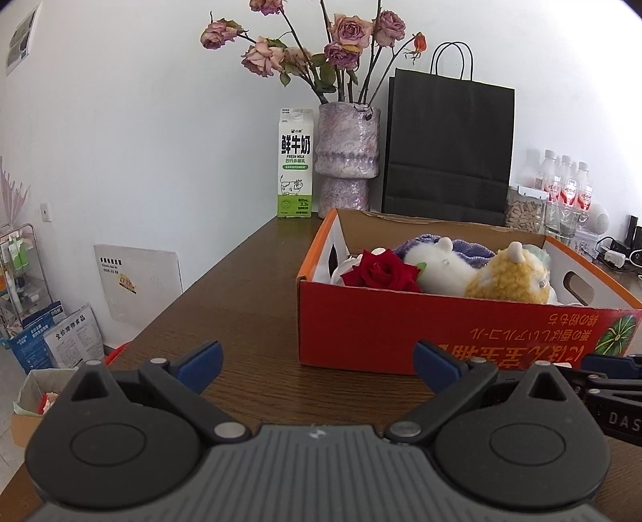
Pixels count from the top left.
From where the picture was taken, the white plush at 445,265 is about 0.234 meters away.
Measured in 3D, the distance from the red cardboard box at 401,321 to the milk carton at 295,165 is 0.488 meters.
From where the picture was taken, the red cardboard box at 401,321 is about 0.185 meters away.
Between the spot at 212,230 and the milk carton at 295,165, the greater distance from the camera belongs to the spot at 212,230.
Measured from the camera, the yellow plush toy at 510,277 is 0.177 meters away.
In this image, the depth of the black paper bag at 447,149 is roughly 0.515 meters.
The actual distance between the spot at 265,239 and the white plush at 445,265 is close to 0.333 meters.
